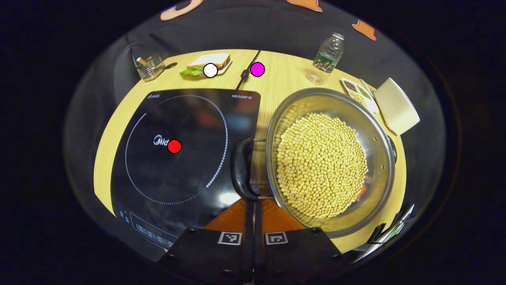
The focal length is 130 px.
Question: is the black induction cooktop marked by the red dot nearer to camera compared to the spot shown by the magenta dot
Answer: yes

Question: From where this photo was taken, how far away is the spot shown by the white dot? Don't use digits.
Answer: ten inches

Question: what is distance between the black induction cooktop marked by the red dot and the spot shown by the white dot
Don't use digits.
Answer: ten inches

